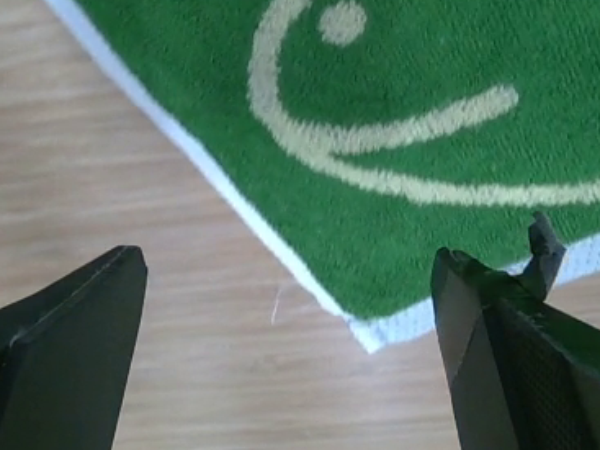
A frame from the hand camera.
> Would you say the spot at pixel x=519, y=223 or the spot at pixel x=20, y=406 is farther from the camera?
The spot at pixel x=519, y=223
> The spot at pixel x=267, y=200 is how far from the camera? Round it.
19cm
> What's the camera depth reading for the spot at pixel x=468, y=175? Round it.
18cm
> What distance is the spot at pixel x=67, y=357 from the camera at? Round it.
10cm
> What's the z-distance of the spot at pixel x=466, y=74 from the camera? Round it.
16cm
